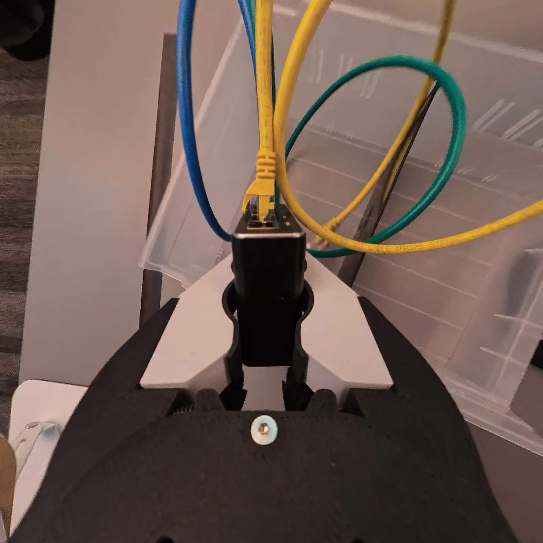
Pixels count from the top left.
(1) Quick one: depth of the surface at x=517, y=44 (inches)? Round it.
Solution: 9 in
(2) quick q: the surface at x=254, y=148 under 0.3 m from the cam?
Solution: yes
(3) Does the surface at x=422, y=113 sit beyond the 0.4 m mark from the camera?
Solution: no
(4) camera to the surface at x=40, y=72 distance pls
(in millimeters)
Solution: 1127 mm
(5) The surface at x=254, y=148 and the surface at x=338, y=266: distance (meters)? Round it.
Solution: 0.15 m
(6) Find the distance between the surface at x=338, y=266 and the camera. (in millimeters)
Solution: 242 mm
